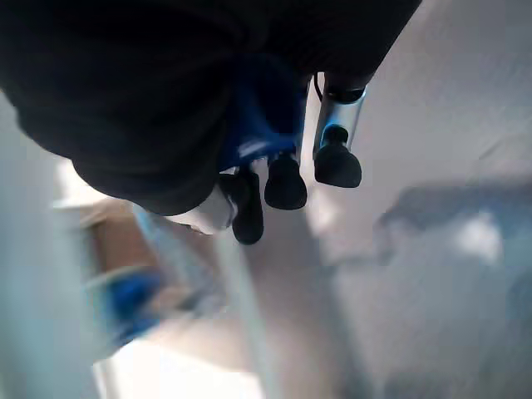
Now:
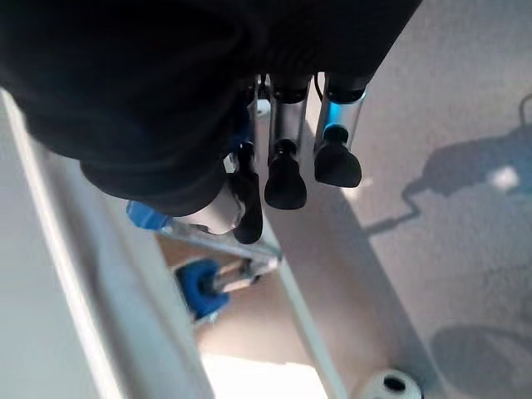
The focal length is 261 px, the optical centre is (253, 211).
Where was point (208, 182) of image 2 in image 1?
on the gripper
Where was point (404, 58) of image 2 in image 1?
[387, 123]
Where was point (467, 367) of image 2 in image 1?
out of view
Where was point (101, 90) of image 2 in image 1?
on the gripper
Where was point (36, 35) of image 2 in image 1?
on the gripper
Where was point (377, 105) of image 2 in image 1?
hidden
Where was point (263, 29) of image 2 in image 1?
on the gripper
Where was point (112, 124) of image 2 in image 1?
on the gripper
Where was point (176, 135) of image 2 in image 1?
on the gripper
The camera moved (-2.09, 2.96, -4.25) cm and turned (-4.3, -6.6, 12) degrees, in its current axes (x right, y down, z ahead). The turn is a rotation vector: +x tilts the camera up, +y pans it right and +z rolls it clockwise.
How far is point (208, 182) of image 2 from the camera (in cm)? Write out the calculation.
Same point in image 1: it moves with the camera, so can't triangulate
Estimated depth: about 7.8 cm
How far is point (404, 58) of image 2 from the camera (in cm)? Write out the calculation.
Same point in image 1: (387, 123)
Lens distortion: small
With the camera's turn undone = (387, 123) rotated by (4.3, 6.6, -12) degrees = (407, 62)
Shift in y = 62 - 58 = 4 px, too small to triangulate
Estimated depth: about 46.1 cm
